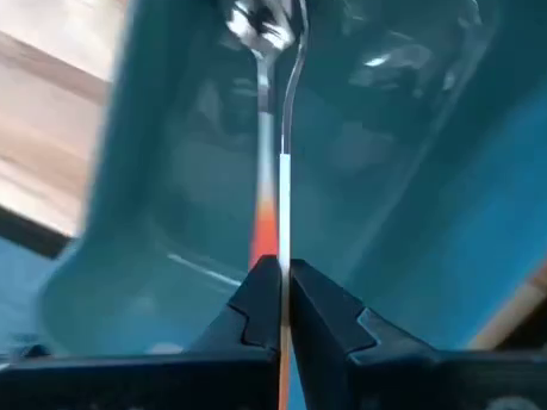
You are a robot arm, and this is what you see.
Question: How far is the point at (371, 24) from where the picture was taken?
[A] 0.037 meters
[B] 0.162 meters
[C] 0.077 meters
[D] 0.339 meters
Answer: B

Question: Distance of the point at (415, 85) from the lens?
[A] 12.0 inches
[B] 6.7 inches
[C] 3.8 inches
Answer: B

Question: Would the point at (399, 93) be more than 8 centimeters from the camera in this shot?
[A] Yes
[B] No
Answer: A

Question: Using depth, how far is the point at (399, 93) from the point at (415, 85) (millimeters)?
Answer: 7 millimeters.

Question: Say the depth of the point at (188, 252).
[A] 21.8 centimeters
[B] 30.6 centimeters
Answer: A

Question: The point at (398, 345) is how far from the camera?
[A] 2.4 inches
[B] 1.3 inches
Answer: A

